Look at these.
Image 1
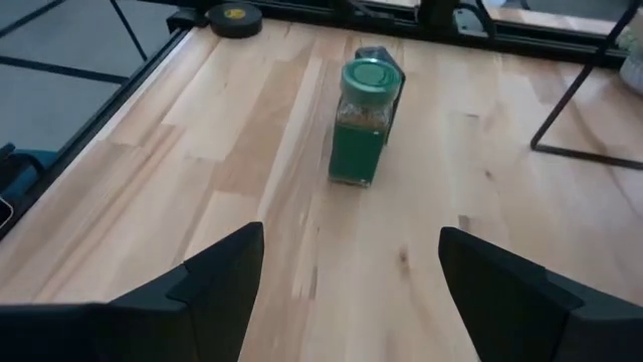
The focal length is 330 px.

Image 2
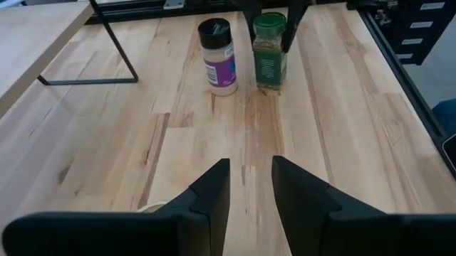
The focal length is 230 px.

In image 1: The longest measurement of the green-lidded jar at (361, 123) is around 135 millimetres.
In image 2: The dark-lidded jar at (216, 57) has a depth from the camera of 326 millimetres.
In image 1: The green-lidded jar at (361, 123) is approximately 45 millimetres in width.
